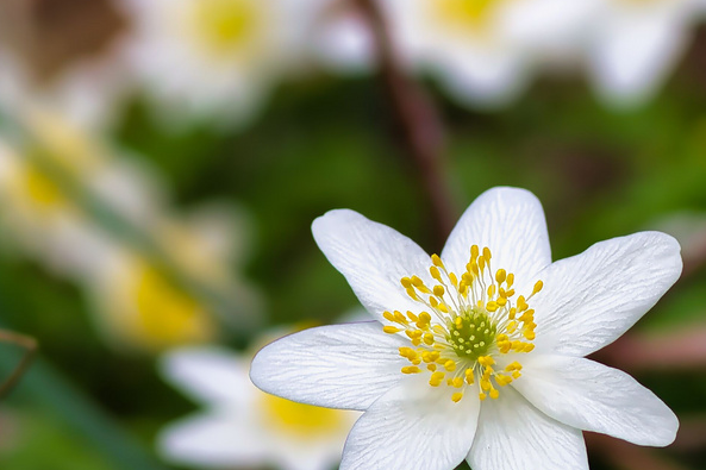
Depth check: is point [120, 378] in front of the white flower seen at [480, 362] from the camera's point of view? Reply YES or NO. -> NO
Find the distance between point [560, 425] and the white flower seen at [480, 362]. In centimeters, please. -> 0.9 centimetres
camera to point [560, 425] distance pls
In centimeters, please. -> 17.6 centimetres
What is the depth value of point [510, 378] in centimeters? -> 17.7 centimetres
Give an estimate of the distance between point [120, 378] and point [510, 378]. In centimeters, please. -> 22.6 centimetres
